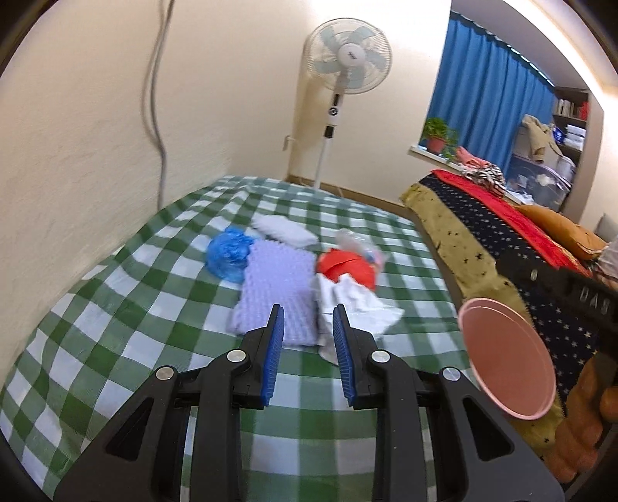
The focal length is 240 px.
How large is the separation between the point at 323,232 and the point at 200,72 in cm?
36.3

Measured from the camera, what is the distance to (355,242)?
32.8cm

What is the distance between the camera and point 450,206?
2.452 feet

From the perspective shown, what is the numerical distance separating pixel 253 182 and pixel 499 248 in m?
0.629

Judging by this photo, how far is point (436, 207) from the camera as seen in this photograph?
845 mm

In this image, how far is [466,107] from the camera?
1584 millimetres

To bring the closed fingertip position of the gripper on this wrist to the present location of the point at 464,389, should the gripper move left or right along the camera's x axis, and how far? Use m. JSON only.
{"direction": "right", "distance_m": 0.050}

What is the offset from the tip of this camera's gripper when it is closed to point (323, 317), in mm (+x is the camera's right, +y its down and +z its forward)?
(13, 24, 77)

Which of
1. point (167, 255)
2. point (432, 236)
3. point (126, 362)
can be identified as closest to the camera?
point (126, 362)

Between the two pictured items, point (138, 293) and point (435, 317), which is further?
point (435, 317)

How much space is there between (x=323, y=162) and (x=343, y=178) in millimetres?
288

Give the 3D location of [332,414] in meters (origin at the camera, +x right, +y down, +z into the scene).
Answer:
(0.019, 0.129, 0.157)

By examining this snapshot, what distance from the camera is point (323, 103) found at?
127.4cm

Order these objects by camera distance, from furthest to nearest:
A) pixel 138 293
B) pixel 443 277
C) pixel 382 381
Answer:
1. pixel 443 277
2. pixel 138 293
3. pixel 382 381

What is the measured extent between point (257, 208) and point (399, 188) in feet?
4.465

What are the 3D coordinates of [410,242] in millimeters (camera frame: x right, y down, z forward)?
(198, -20, 438)

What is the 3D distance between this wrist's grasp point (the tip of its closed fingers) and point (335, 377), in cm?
9.7

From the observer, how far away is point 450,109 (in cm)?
162.7

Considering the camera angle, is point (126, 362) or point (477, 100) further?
point (477, 100)

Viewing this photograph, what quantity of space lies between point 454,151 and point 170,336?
2165 millimetres

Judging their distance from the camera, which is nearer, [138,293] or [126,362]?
[126,362]

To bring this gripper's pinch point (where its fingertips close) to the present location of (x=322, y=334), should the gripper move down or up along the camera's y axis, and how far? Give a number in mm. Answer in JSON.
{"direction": "down", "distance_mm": 43}

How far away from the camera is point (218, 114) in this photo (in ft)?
1.362

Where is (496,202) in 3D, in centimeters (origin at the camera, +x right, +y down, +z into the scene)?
(59.9, -16.0, 57.8)

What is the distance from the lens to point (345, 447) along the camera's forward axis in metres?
0.133

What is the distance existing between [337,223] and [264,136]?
21.60 inches

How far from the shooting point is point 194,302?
0.215 metres
